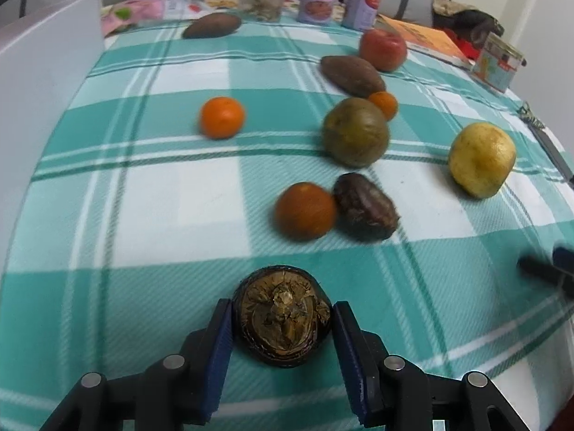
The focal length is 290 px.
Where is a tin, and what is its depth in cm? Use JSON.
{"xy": [497, 60], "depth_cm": 37.3}
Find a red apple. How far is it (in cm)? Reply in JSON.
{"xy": [383, 49], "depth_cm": 29.7}
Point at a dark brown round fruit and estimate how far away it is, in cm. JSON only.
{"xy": [282, 316], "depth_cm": 10.3}
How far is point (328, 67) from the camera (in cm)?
26.6
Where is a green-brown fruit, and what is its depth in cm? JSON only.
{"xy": [355, 131], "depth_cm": 17.0}
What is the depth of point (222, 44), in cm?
30.8
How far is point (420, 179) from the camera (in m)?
0.205
